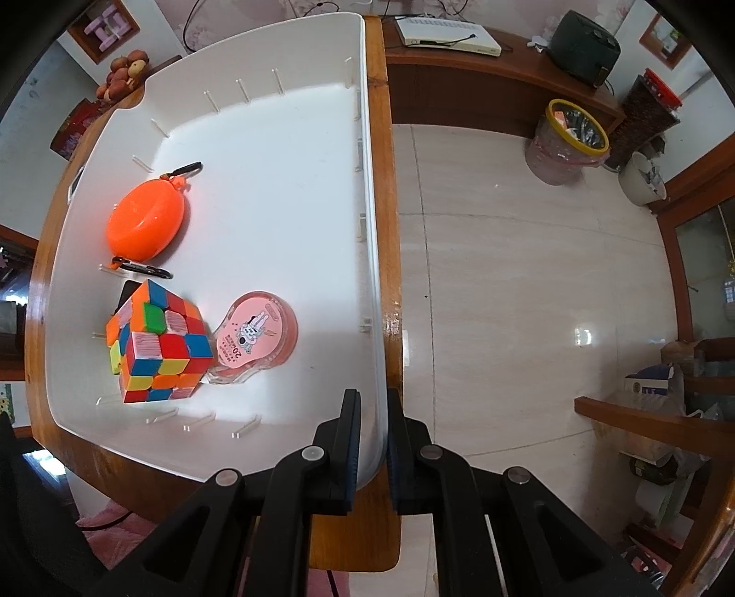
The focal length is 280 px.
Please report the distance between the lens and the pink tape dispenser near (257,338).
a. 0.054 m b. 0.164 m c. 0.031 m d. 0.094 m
b
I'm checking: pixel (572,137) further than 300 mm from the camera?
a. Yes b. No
a
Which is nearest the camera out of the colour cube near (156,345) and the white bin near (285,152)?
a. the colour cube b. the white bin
a
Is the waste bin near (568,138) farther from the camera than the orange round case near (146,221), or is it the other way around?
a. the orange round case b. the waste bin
b
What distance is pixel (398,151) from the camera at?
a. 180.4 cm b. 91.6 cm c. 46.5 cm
b
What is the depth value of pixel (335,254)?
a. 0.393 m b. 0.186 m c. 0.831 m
b
